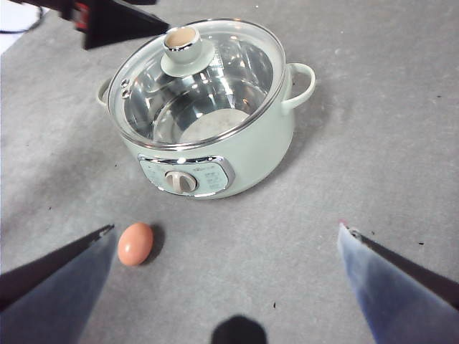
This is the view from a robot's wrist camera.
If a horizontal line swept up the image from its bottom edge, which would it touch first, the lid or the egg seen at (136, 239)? the egg
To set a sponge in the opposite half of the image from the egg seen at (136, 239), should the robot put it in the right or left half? right
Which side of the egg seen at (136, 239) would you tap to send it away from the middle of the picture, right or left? right
